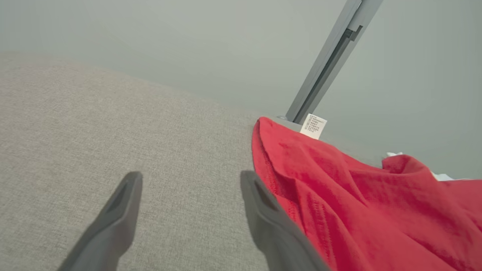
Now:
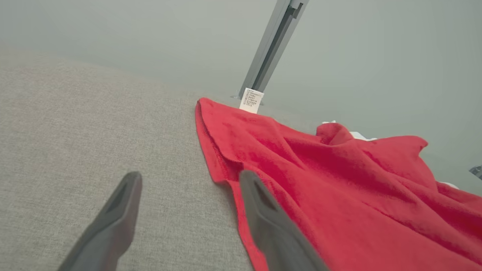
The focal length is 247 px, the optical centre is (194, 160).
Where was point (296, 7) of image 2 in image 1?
[354, 30]
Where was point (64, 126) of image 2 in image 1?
[133, 145]
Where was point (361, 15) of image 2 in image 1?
[425, 41]
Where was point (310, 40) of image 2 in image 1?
[367, 64]
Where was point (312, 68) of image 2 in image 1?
[366, 92]
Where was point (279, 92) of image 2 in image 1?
[328, 115]
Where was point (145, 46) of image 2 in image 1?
[196, 63]
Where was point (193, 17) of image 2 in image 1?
[247, 36]
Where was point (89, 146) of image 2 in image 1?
[157, 168]
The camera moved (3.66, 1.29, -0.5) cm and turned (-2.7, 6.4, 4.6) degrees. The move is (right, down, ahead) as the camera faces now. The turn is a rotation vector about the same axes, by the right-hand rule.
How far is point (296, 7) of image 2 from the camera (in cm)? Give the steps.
Same point in image 1: (354, 30)
Lens distortion: too large to triangulate
Estimated depth: about 58.0 cm
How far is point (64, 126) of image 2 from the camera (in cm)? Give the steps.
Same point in image 1: (133, 145)
Lens distortion: small
With the camera's turn undone = (133, 145) rotated by (2.7, -6.4, -4.6) degrees = (101, 139)
Parallax in x = 101 - 64 = 37 px
Pixels from centre = 101 - 194 = -93 px
Depth = (focal length * move right - pixels from centre * move ahead) / parallax = (247 * 3.66 - (-93) * (-0.5)) / 37 = (904.02 - 46.5) / 37 = 857.52 / 37 = 23.2 cm
